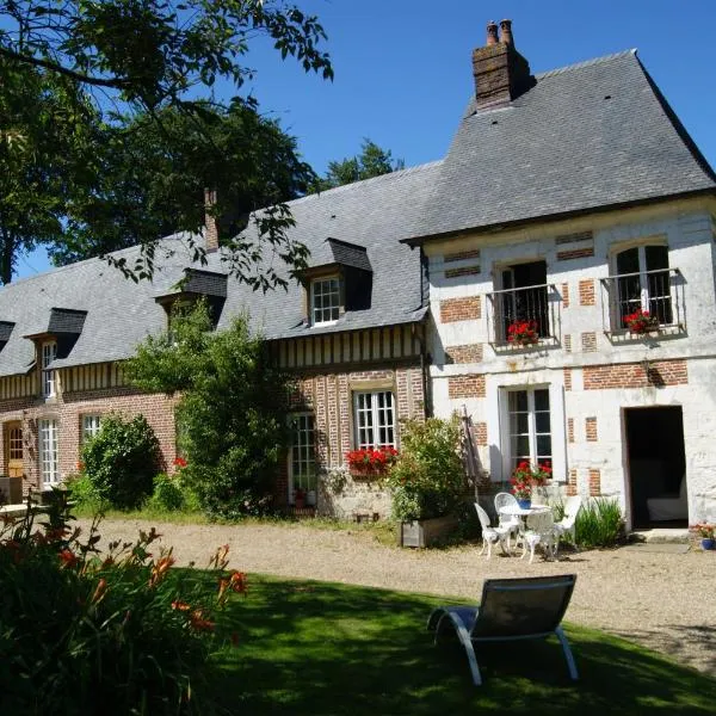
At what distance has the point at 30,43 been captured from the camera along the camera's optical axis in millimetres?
6863

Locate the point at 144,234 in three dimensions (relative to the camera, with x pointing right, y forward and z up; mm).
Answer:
(-2271, 8305, 1317)

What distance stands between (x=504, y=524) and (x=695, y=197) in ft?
17.3

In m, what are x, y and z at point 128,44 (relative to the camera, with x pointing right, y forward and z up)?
(-2.02, 6.84, 2.75)

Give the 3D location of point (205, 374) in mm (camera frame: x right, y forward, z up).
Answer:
(-2836, 14516, -300)

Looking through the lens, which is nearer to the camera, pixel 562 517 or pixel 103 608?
pixel 103 608

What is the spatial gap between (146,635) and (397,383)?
394 inches

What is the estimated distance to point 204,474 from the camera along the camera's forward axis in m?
14.5

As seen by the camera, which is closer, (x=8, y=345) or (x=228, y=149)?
(x=228, y=149)

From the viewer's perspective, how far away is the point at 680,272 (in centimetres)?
1110

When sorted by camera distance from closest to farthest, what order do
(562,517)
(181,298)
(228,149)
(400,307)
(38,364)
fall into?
1. (228,149)
2. (562,517)
3. (400,307)
4. (181,298)
5. (38,364)

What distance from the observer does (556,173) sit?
12.7m

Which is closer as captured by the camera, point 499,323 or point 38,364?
point 499,323

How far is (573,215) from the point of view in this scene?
11.8 meters

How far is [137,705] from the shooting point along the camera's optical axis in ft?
11.5

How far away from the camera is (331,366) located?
563 inches

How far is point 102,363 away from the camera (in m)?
18.4

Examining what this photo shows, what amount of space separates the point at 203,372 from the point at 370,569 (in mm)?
5987

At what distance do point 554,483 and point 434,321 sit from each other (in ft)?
10.9

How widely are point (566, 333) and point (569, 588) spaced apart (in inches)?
284

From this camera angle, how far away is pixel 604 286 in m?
11.7

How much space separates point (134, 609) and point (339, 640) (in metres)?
2.64

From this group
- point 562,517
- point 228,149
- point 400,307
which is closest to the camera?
point 228,149
